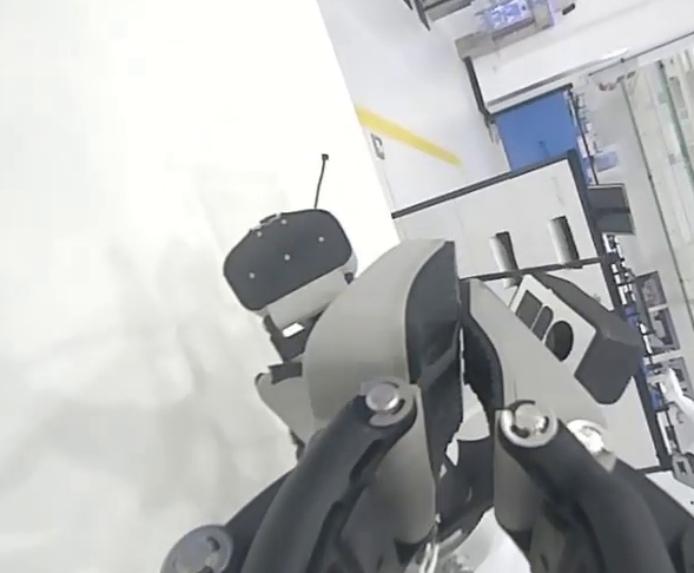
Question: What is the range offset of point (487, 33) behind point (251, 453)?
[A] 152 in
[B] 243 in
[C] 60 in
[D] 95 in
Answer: [A]

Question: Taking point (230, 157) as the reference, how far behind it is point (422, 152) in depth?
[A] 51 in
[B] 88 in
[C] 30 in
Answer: [B]

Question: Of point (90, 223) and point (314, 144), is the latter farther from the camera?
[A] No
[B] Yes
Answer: [B]

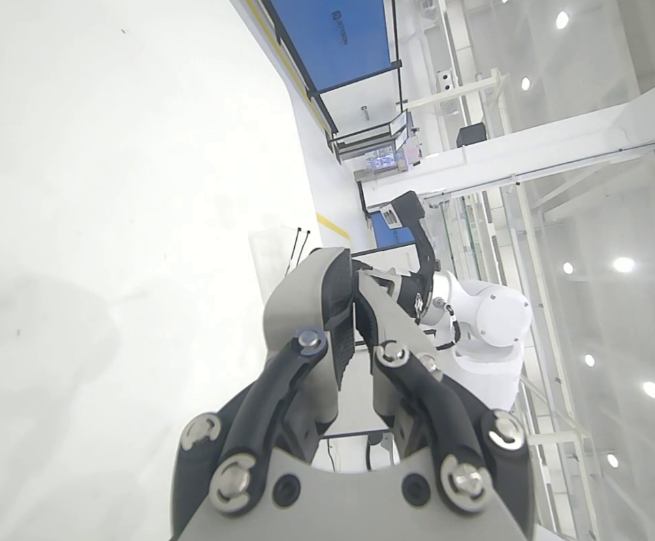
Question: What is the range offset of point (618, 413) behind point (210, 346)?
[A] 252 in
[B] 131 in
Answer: [B]

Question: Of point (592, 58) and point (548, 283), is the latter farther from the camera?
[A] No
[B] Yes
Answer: [B]

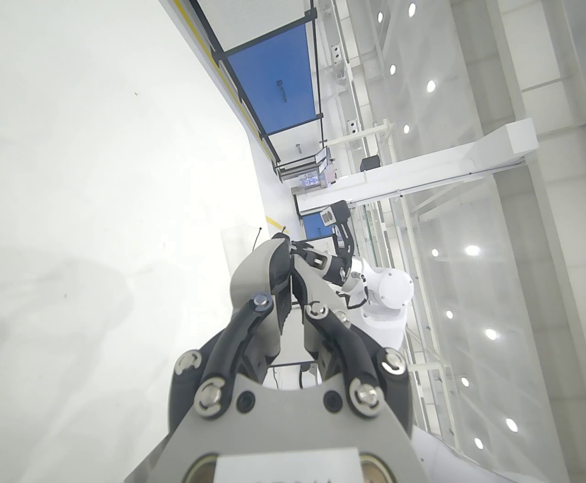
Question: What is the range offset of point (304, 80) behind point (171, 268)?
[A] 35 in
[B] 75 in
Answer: [B]

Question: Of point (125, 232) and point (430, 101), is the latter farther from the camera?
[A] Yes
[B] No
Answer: [A]

